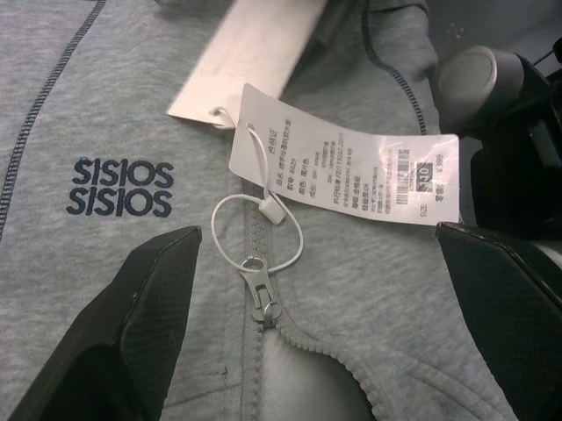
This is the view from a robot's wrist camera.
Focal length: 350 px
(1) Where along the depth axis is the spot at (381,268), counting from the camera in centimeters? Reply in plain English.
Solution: The distance from the camera to the spot at (381,268) is 14.6 centimeters.
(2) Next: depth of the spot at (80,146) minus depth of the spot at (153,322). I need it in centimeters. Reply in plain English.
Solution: Relative to the spot at (153,322), the spot at (80,146) is further back by 7.7 centimeters.
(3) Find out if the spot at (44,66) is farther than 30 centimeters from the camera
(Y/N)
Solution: N
